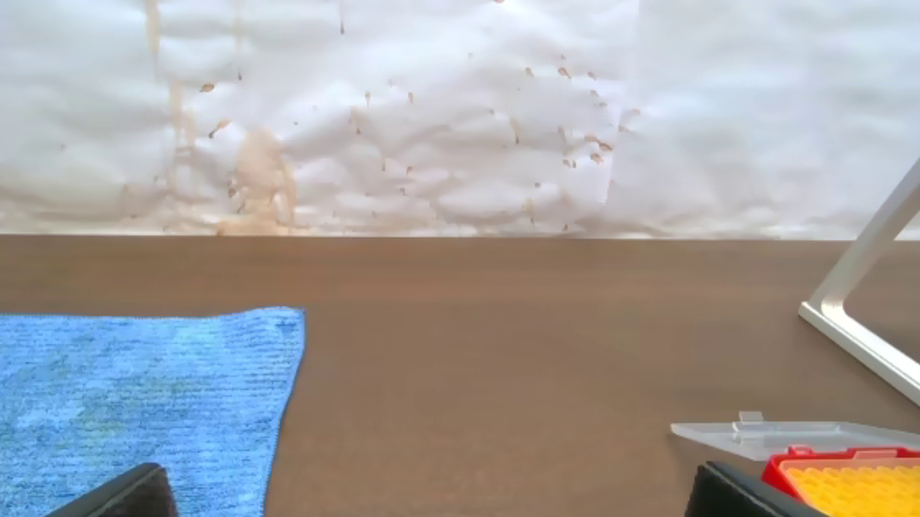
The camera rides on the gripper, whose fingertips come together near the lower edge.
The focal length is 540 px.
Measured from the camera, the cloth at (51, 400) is 0.354 m away.
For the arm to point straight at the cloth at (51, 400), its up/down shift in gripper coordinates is 0.145 m down.
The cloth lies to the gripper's left.
